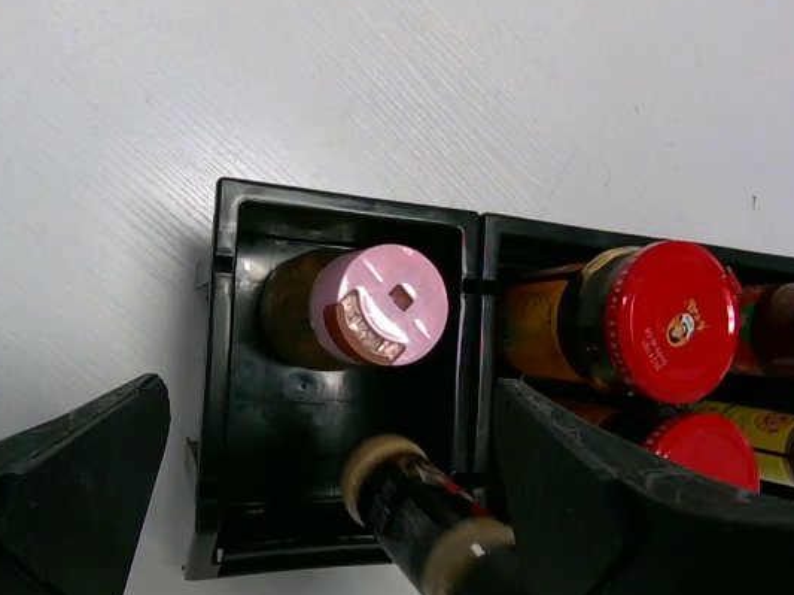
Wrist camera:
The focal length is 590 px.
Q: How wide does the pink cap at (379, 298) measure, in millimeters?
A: Roughly 55 mm
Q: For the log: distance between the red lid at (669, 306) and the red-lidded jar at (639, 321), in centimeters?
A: Roughly 1.6 cm
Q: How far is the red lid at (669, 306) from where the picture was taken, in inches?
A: Roughly 9.1 in
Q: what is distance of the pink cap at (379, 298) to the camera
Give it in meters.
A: Roughly 0.222 m
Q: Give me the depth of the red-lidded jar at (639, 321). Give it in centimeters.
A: Roughly 22.6 cm
